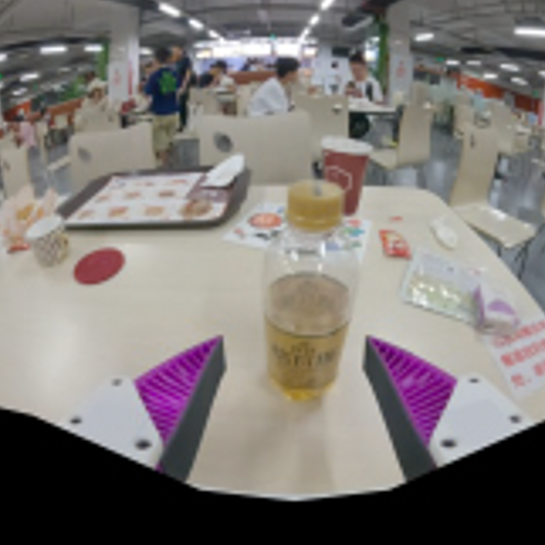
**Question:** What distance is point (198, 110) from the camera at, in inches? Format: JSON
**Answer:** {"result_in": 95.9}

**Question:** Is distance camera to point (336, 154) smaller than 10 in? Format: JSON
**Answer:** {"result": false}

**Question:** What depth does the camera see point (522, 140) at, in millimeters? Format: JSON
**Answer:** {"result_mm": 2353}

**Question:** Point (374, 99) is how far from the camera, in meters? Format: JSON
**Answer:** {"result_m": 2.182}

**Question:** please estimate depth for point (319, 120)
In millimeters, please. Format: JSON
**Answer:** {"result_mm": 1588}

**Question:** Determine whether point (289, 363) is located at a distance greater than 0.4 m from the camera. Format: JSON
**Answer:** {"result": false}

